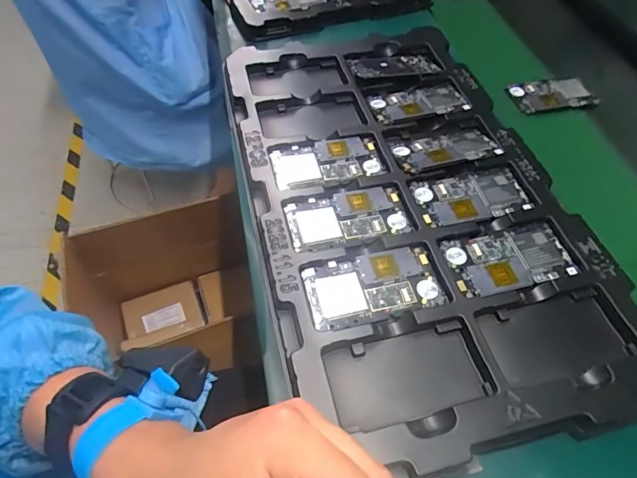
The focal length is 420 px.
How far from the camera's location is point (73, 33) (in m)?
0.851

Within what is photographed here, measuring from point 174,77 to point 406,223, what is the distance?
2.450ft

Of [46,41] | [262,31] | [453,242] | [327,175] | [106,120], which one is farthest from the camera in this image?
[106,120]

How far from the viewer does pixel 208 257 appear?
3.336 ft

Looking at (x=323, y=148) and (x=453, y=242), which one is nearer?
(x=453, y=242)

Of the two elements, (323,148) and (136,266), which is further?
(136,266)

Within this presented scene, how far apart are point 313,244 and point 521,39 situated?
79.5 cm

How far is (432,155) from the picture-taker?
1.640ft

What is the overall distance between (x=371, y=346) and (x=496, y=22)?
821 mm

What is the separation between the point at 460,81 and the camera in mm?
585

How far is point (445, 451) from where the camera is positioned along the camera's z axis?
12.24 inches

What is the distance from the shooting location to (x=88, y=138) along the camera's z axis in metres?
1.128

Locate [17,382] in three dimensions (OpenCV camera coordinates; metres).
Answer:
(-0.195, 0.093, 0.270)

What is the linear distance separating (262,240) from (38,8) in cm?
77.1

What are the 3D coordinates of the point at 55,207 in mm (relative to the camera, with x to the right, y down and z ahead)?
(-897, -109, 1421)

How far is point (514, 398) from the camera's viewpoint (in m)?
0.333

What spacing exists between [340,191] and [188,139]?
745 millimetres

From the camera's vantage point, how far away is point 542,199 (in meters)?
0.467

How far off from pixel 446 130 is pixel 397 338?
0.960 feet

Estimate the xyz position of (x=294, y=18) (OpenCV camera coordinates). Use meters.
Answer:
(-0.040, -0.361, 0.683)

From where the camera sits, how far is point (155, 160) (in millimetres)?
1129

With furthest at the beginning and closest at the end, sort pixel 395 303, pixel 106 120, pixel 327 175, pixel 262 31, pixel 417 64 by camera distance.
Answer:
pixel 106 120 → pixel 262 31 → pixel 417 64 → pixel 327 175 → pixel 395 303
